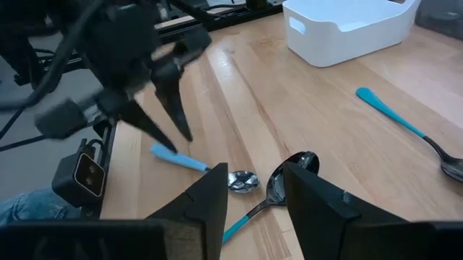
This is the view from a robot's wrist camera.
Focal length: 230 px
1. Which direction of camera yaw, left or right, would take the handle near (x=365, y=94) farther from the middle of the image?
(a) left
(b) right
(a)
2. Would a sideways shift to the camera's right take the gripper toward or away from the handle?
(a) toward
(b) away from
(a)
